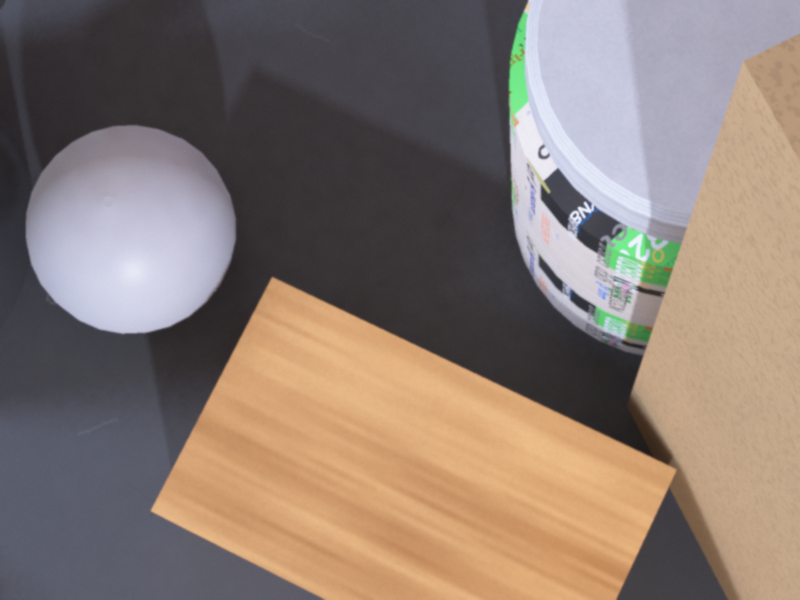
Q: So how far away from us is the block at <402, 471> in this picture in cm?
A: 36.7 cm
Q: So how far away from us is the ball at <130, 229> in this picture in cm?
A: 37.1 cm
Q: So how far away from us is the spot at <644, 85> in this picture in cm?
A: 30.5 cm
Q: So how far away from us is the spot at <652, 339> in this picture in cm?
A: 32.4 cm
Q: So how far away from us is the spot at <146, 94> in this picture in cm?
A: 42.4 cm
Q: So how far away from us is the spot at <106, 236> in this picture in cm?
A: 37.1 cm
